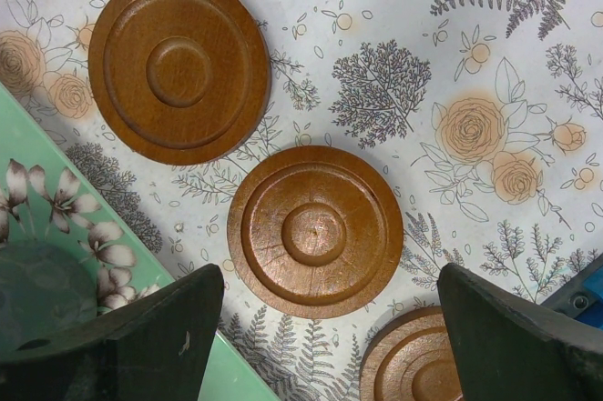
With respect to the dark brown coaster seen at (x=313, y=223), what is the relative position of the green floral tray seen at (x=21, y=195) along the camera's left/right, up/down and forward/back axes? I need it in m. No need to be exact. Use signs: + is right and up and forward.
[-0.19, 0.02, 0.01]
With the gripper fingers opening to 0.05 m, is the dark brown coaster seen at (x=313, y=223) too wide to fit between them? Yes or no?
Yes.
